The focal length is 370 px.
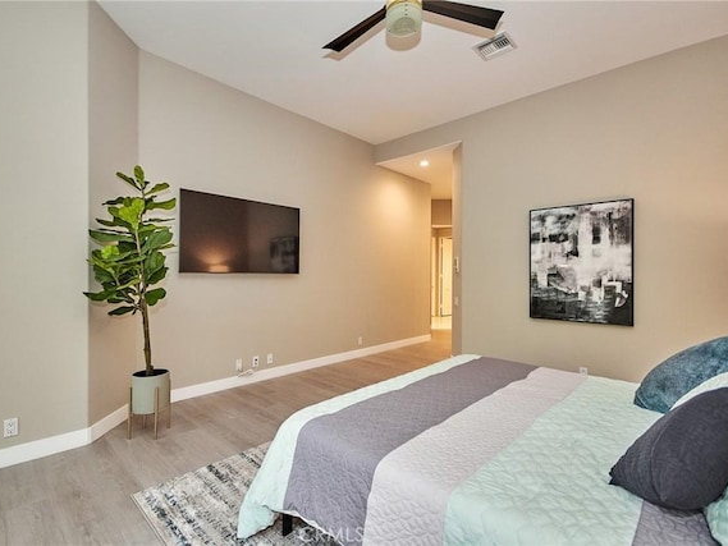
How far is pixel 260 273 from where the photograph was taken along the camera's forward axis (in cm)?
406

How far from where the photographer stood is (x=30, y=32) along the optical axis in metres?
2.31

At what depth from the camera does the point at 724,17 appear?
2869mm

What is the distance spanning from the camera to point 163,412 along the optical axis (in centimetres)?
287

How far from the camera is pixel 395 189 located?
605 cm

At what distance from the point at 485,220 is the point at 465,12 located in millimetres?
2591

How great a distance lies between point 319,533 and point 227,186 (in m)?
3.21

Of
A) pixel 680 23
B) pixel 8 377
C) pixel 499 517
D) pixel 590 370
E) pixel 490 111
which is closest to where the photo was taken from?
pixel 499 517

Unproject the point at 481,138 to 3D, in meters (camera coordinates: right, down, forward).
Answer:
(1.37, -1.58, 4.42)

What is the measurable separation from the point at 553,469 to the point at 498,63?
11.3 feet

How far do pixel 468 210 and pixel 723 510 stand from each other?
12.5 feet

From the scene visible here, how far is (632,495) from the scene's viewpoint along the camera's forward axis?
111cm

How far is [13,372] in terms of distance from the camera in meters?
2.27

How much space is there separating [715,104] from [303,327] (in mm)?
4406

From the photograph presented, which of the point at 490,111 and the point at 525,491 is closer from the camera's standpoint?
the point at 525,491

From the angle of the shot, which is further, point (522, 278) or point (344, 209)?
point (344, 209)

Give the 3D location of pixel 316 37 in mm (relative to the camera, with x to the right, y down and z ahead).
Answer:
(-395, -1939, 3039)

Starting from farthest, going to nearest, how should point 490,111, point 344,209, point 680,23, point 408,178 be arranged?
point 408,178 → point 344,209 → point 490,111 → point 680,23

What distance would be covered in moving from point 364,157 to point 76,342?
4.20 meters

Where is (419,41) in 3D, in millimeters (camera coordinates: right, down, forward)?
(449, -1913, 3084)

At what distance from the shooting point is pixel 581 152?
147 inches

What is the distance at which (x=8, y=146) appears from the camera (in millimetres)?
2234

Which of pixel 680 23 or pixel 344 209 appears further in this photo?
pixel 344 209
